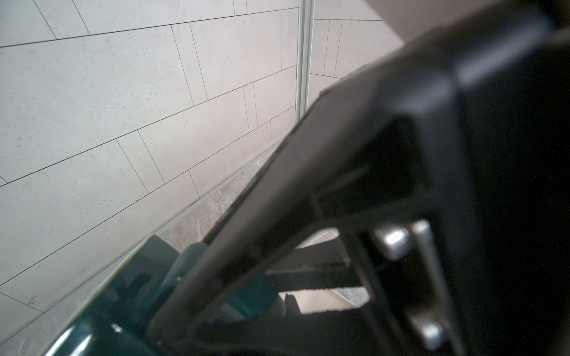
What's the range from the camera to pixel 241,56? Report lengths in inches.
roughly 19.0in
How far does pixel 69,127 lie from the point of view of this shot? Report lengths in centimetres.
roughly 29.7cm
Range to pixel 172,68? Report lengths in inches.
roughly 14.8in
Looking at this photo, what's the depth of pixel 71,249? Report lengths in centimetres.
roughly 35.3cm
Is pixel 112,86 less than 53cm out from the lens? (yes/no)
yes
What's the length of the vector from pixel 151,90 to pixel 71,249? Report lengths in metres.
roughly 0.301m
